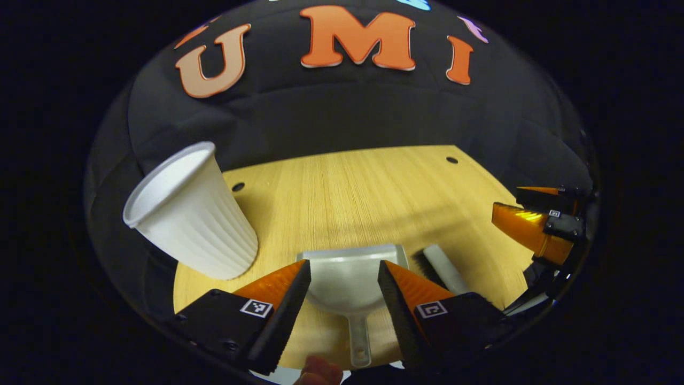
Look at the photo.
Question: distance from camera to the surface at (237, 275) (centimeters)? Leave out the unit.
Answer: 21.6

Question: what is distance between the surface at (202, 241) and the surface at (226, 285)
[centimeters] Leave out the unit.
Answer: 13.4

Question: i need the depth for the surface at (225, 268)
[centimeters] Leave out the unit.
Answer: 19.1

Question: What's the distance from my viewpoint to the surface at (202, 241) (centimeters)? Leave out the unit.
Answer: 14.8

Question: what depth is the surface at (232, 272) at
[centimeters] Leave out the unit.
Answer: 20.6

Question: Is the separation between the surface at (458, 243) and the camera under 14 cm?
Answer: No.

